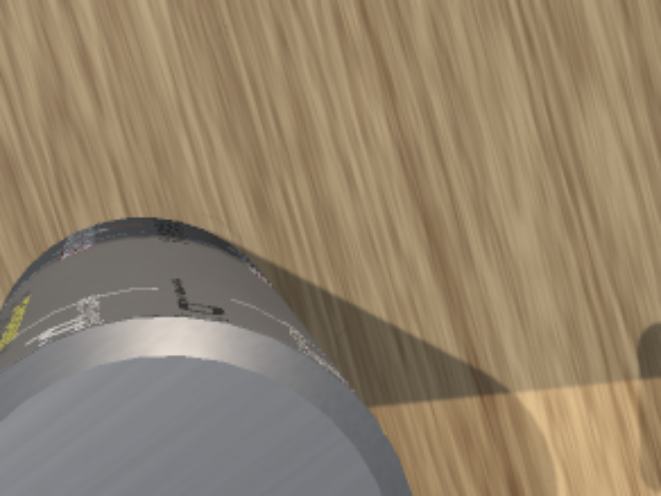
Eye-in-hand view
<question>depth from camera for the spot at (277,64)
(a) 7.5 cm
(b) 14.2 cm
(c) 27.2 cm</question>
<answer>c</answer>
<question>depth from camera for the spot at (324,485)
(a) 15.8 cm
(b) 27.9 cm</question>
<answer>a</answer>
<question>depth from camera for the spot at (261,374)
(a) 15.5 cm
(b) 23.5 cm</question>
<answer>a</answer>
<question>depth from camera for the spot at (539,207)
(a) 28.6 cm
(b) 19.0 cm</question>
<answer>a</answer>
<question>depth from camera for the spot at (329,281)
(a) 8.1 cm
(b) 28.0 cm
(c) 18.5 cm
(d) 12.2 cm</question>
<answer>b</answer>
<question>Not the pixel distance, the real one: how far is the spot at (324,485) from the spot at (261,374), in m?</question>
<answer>0.016 m</answer>
